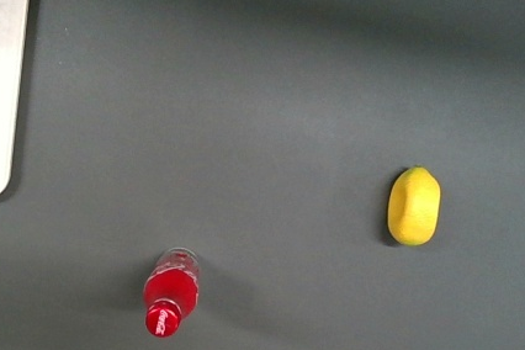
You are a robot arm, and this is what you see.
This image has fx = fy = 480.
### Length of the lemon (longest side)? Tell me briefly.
The maximum extent of the lemon is roughly 8.6 centimetres.

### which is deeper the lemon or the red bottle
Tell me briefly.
Of the two, the lemon and the red bottle, the farther is the lemon.

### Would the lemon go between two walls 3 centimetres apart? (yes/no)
No

